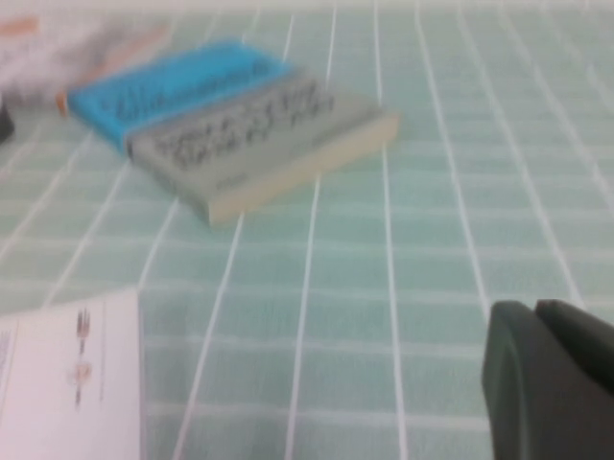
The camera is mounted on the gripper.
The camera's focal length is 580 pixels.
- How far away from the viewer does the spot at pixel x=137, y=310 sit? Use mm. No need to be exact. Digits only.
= 310
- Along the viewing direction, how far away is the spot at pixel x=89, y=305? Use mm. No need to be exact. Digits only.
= 315
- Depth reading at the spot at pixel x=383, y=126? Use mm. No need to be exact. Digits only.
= 461
